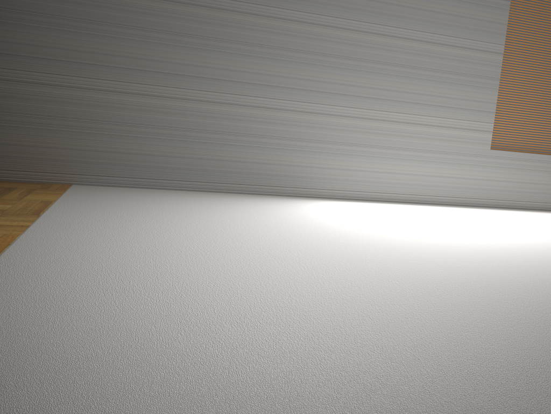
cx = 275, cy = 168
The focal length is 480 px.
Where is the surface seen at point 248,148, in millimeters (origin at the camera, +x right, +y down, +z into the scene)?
(-267, -200, 4676)

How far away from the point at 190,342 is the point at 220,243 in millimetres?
1251

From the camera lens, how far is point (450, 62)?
5.14 metres

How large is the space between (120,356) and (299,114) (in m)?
3.62

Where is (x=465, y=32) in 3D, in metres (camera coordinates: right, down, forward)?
(2.05, -1.47, 5.15)

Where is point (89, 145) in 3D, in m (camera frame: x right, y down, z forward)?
(-1.68, -0.21, 4.29)

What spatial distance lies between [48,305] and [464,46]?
4.85 m

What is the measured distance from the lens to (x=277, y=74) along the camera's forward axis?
4.67 metres

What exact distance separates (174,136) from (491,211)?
11.4 ft

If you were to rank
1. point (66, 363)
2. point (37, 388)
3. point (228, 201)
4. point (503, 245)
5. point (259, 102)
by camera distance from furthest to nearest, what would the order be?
point (259, 102)
point (228, 201)
point (503, 245)
point (66, 363)
point (37, 388)

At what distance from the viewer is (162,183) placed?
14.8ft

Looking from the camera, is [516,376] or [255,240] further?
[255,240]

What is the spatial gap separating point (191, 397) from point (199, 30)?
375 centimetres

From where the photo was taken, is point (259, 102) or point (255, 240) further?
point (259, 102)

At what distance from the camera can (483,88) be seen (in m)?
5.29

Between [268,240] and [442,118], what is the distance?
10.1 feet

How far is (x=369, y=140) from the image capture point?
5003mm

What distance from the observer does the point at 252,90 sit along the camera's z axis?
4620 millimetres

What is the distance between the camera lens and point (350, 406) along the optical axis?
1.24 m

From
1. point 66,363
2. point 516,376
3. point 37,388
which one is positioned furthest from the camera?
point 516,376

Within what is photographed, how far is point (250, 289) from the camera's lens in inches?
80.4

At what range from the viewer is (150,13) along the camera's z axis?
4.30 meters
